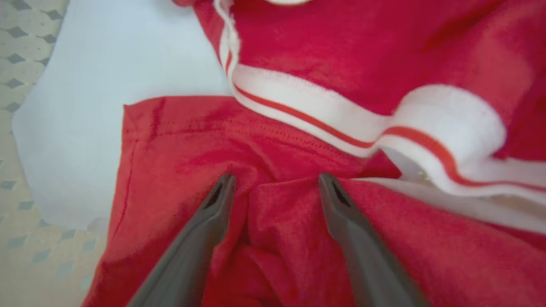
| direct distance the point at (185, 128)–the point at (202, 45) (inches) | 1.7 |
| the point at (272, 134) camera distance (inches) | 4.1 |
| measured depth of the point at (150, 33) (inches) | 3.9 |
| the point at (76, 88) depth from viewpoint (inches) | 4.2 |
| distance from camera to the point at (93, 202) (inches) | 4.6 |
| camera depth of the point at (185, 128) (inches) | 4.3 |
